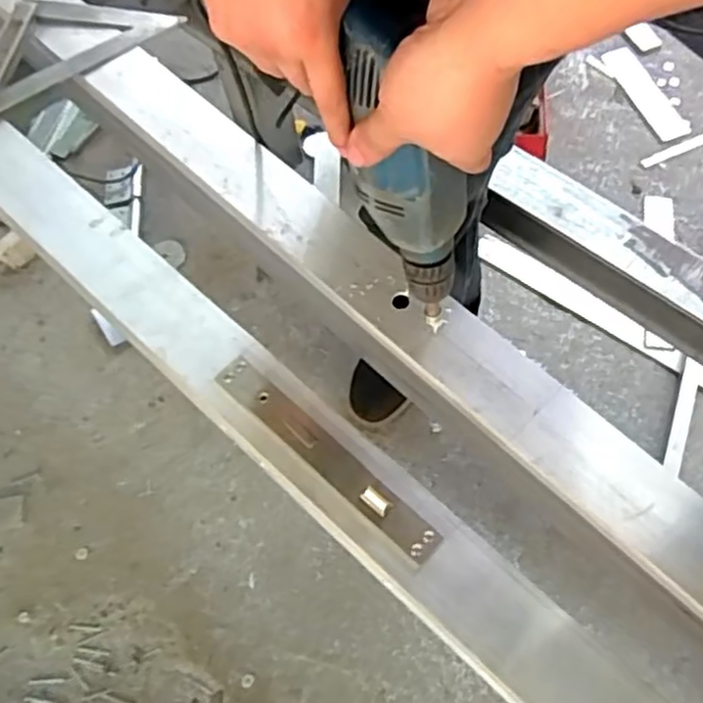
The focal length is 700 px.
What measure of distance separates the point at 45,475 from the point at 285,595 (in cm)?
45.8

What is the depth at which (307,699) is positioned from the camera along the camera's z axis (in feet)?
3.18

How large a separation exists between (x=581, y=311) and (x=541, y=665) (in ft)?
2.65

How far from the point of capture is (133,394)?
119.1 centimetres

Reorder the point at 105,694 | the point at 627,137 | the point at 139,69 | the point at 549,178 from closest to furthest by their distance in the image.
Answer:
the point at 139,69 → the point at 549,178 → the point at 105,694 → the point at 627,137

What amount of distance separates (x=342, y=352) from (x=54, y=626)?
615 mm

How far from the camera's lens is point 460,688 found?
0.96 m

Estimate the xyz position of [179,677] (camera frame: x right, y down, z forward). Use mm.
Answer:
(-251, 481, 1019)

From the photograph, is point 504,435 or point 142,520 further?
point 142,520

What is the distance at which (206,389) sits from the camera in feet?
2.00

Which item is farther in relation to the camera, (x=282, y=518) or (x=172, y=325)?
(x=282, y=518)

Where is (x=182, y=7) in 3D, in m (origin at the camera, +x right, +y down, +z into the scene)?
(-0.249, -0.512, 1.106)

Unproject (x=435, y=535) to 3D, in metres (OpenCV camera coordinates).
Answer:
(0.066, 0.145, 0.537)

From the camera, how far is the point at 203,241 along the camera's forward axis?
1334mm

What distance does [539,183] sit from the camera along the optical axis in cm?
88.1

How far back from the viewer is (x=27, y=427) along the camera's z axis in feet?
4.08

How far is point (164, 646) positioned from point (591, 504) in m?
0.75

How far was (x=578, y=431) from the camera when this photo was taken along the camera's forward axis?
22.35 inches

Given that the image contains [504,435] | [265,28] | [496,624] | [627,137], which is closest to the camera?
[265,28]

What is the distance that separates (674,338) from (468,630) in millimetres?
521

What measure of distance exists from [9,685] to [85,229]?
2.465 feet

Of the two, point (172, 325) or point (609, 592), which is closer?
point (172, 325)

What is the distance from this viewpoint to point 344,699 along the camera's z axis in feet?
3.16
